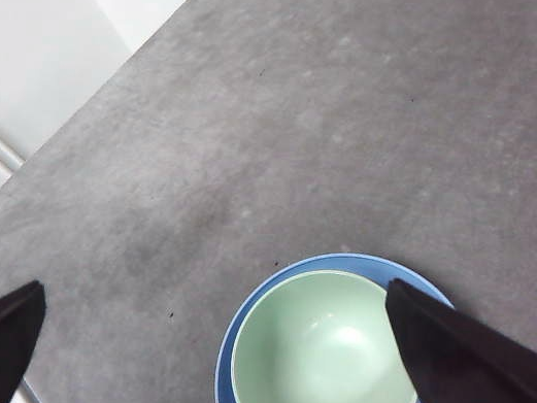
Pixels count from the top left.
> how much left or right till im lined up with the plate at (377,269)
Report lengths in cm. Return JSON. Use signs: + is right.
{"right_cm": 13.8}
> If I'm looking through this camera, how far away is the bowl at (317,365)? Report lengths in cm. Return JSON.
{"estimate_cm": 38.3}
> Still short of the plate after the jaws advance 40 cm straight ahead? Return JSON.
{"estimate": false}
